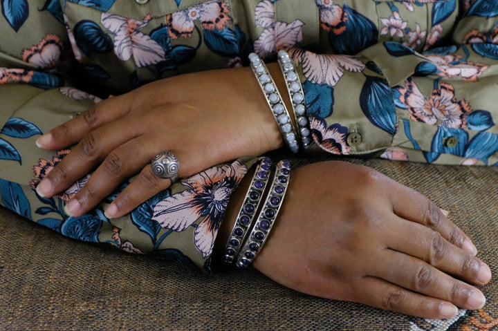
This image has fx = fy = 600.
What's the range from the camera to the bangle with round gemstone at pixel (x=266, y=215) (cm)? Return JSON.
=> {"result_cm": 34.0}
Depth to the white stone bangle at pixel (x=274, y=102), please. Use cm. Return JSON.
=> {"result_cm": 37.9}
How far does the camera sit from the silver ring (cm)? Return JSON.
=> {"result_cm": 34.3}
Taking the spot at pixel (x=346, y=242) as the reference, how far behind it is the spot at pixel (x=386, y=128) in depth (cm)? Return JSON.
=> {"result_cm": 5.9}
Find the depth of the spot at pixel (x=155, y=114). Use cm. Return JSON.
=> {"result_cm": 37.2}
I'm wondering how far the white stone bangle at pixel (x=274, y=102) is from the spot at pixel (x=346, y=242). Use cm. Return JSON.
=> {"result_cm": 10.4}
